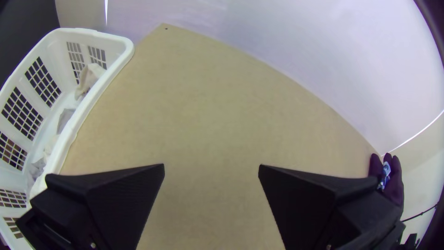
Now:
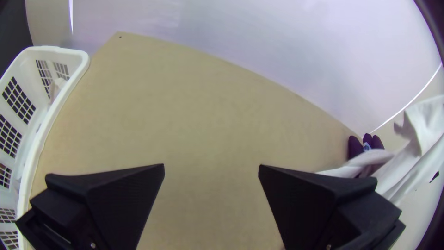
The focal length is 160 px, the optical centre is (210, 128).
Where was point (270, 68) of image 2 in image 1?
[308, 78]
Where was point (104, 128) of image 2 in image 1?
[152, 124]
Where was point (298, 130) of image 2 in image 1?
[331, 144]
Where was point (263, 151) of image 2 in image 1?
[303, 161]
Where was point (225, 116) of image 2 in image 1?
[273, 124]
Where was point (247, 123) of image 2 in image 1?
[291, 133]
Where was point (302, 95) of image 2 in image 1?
[332, 107]
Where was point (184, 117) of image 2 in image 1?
[236, 121]
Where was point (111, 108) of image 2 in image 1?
[160, 102]
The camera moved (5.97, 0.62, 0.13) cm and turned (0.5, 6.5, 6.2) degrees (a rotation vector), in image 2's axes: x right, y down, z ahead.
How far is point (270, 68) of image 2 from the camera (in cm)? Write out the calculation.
Match in image 1: (308, 78)
Lens distortion: too large to triangulate
Depth by eye ≈ 52.7 cm
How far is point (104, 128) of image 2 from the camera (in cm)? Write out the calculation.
Match in image 1: (152, 124)
Lens distortion: too large to triangulate
Depth by eye ≈ 21.9 cm
